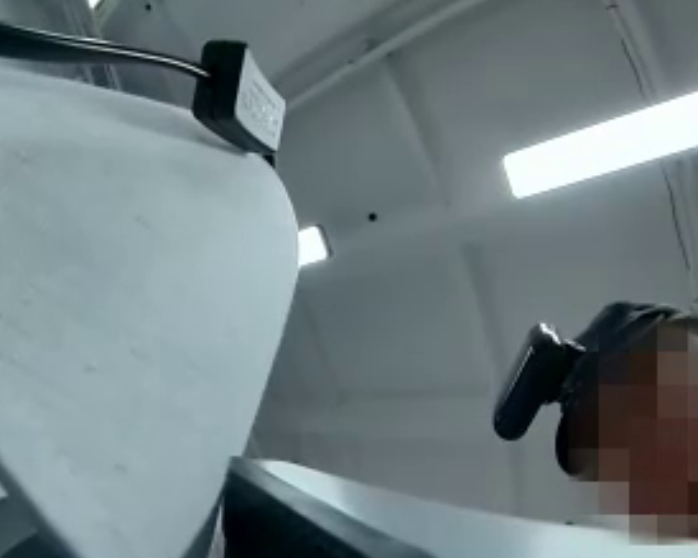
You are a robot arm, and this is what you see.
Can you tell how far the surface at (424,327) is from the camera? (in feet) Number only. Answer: 9.8
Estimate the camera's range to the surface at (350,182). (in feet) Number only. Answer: 9.2
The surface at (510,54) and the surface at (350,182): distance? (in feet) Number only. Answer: 4.3
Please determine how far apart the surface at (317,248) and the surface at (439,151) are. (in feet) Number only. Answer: 3.4
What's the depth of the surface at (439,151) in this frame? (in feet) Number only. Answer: 8.2
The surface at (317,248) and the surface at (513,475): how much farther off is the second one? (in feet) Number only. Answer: 2.8
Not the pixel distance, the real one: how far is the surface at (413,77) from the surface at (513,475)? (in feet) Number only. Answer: 9.9
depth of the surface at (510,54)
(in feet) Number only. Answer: 7.1
